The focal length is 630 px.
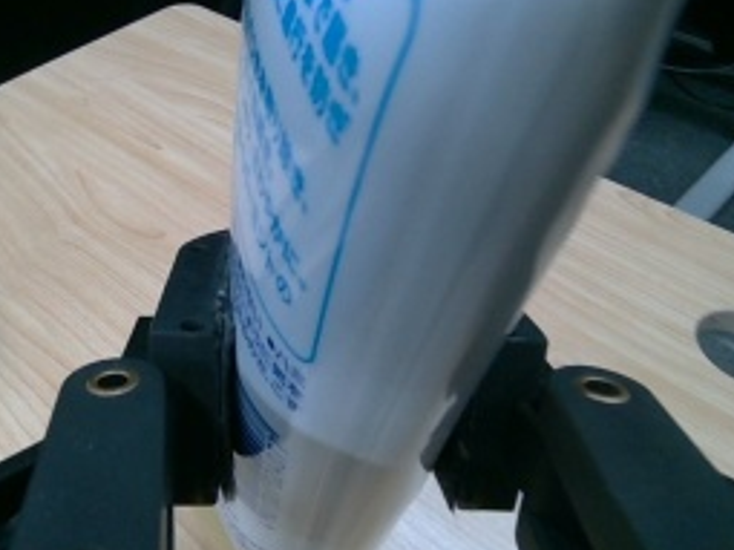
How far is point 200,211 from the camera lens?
15.80 inches

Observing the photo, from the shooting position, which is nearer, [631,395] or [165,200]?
[631,395]

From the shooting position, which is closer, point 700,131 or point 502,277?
point 502,277

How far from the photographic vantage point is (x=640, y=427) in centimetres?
7.1

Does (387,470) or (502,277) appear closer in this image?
(502,277)

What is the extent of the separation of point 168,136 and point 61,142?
8.1cm

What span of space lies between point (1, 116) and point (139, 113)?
113 mm

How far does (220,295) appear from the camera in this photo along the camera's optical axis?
0.273 feet

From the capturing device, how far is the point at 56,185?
409 mm

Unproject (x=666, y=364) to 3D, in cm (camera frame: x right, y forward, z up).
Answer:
(15.2, 35.0, -4.6)

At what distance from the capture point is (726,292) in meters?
0.39

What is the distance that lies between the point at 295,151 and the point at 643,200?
429 millimetres

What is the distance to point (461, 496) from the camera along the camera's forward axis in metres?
0.09

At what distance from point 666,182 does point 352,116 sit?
1.58 metres

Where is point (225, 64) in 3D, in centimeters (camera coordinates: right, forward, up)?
(-12.2, 52.8, 18.2)

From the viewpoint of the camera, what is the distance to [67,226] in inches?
15.15

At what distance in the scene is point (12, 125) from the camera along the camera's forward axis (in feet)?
1.49
